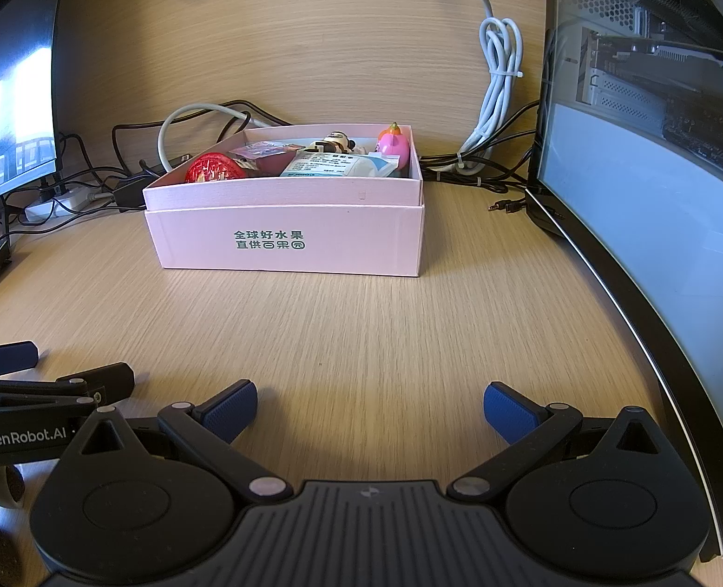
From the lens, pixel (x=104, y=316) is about 20.3cm away.
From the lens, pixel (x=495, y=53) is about 29.1cm away.
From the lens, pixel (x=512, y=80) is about 29.3cm away.
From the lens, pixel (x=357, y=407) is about 15.3cm away.
